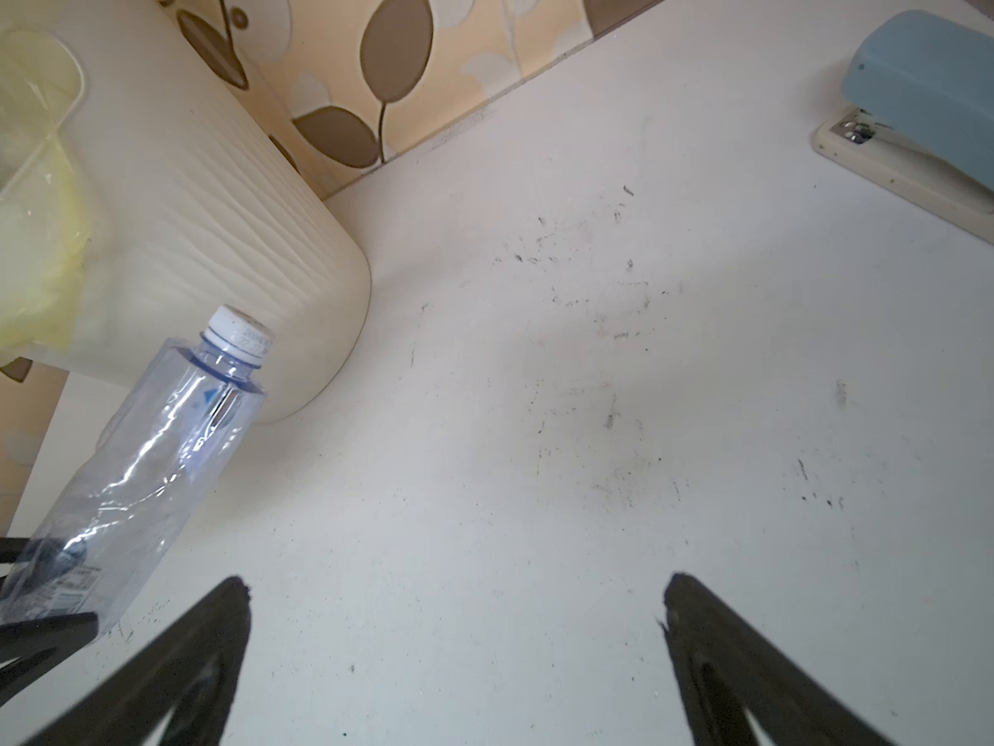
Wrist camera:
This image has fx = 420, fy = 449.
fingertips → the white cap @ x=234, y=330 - 17.8cm
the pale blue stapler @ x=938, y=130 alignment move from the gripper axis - 24.5cm to the right, then 9.3cm up
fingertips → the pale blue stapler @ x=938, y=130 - 31.7cm
